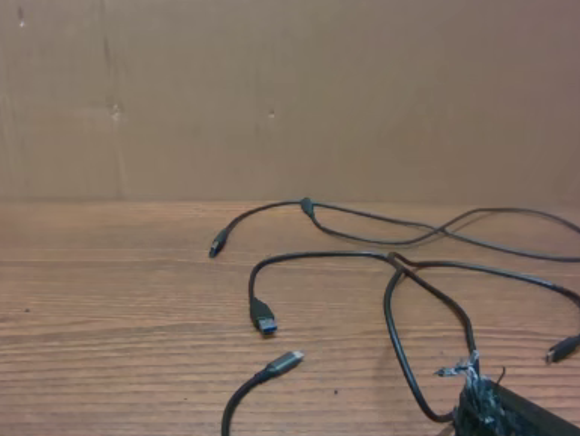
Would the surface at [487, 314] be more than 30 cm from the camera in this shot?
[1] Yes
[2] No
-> 1
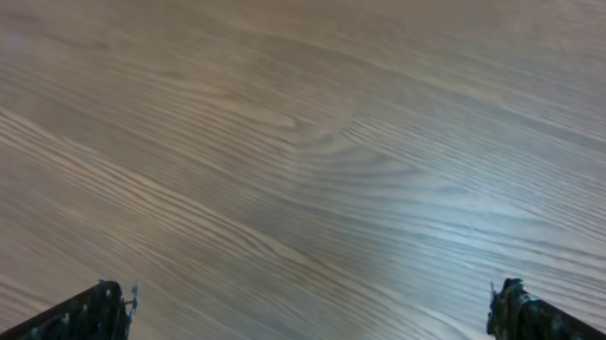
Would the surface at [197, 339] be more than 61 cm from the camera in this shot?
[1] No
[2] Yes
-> 1
